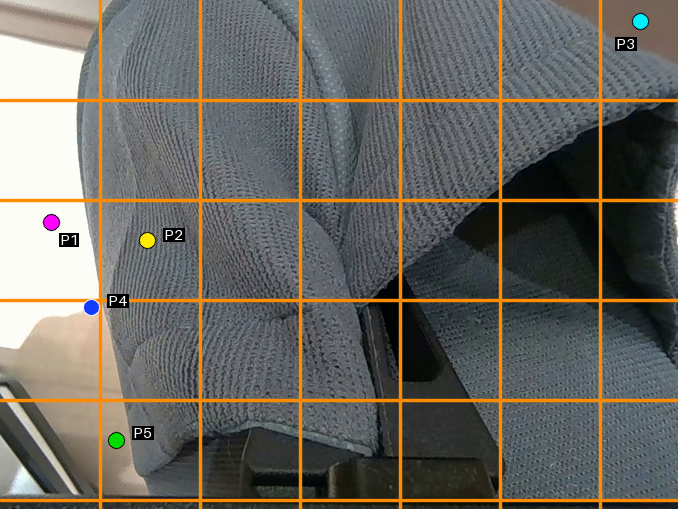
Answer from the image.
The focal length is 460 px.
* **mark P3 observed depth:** 806 millimetres
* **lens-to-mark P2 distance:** 105 millimetres
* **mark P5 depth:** 526 millimetres
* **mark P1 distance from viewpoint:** 555 millimetres
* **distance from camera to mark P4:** 550 millimetres
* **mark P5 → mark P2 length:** 528 millimetres
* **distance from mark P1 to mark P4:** 122 millimetres
